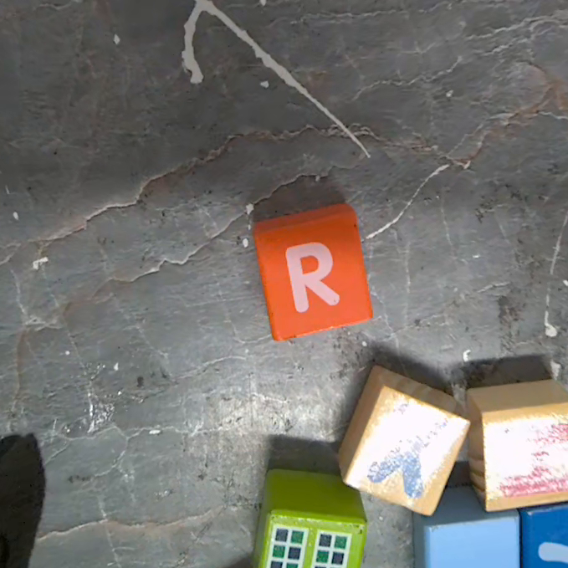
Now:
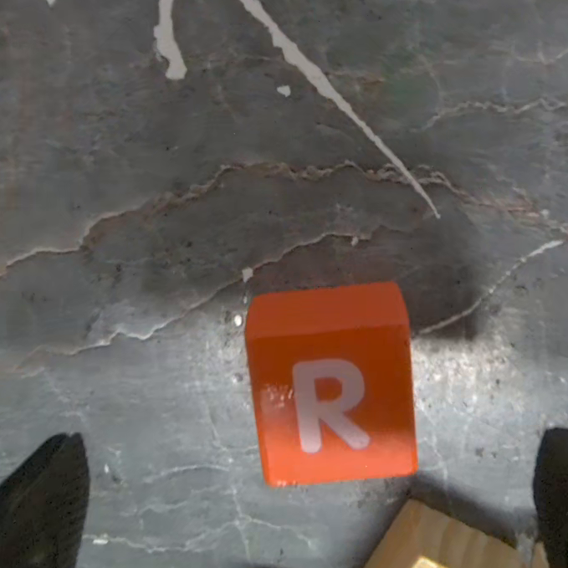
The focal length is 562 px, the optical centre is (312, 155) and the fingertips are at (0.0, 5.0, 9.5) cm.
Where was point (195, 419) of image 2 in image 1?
[220, 321]
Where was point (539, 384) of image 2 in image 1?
[450, 266]
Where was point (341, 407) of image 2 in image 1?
[319, 276]
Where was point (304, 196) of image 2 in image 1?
[282, 151]
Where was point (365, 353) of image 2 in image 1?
[331, 238]
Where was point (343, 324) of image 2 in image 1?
[315, 220]
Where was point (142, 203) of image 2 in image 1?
[178, 166]
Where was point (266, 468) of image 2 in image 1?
[273, 330]
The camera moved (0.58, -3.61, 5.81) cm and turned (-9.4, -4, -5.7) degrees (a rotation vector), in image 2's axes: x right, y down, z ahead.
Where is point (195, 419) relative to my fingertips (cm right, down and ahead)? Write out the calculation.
In image 1: (220, 321)
Lens distortion: small
Corrected for the turn = (220, 321) rotated by (9.4, 4, 5.7) degrees = (251, 216)
Parallax in y = 216 - 419 = -203 px
Pixels from centre = 216 - 155 = 61 px
Depth = (focal length * move down - pixels from centre * move ahead) / parallax = (562 * (-3.61) - 61 * 5.81) / (-203) = (-2028.82 - 354.41) / (-203) = -2383.23 / (-203) = 11.7 cm
Right of the camera: about -2.4 cm
Down from the camera: about 5.2 cm
From the fingertips = (right, down, depth) - fingertips = (-2.4, 5.2, 11.7) - (0.0, 5.0, 9.5) = (-2.4, 0.2, 2.2) cm
Would the fingertips close on that exact spot? no
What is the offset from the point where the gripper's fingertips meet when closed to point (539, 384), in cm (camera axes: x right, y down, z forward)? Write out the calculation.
In image 1: (450, 266)
Lens distortion: small
Corrected for the turn = (450, 266) rotated by (9.4, 4, 5.7) degrees = (482, 189)
Parallax in y = 189 - 384 = -195 px
Pixels from centre = 189 - 155 = 34 px
Depth = (focal length * move down - pixels from centre * move ahead) / parallax = (562 * (-3.61) - 34 * 5.81) / (-195) = (-2028.82 - 197.54) / (-195) = -2226.36 / (-195) = 11.4 cm
Right of the camera: about 4.6 cm
Down from the camera: about 4.4 cm
From the fingertips = (right, down, depth) - fingertips = (4.6, 4.4, 11.4) - (0.0, 5.0, 9.5) = (4.6, -0.6, 1.9) cm
Would the fingertips close on that exact spot? no
